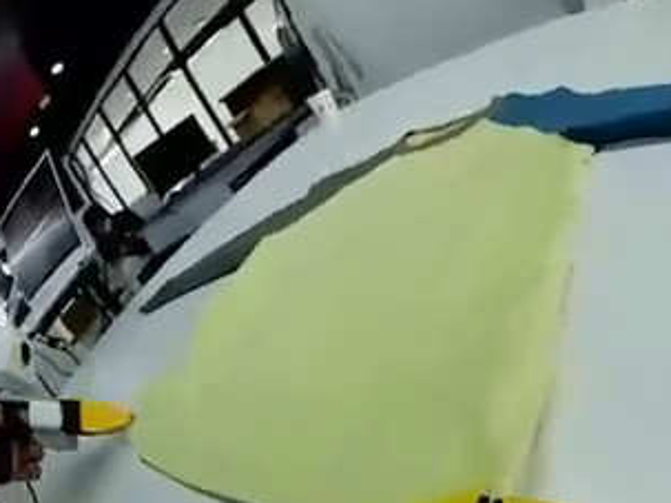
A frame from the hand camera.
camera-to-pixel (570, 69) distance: 486 millimeters.
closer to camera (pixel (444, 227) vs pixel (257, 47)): Pixel (444, 227).
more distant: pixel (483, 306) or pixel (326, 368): Pixel (326, 368).
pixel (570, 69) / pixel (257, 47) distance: 4014 millimeters.
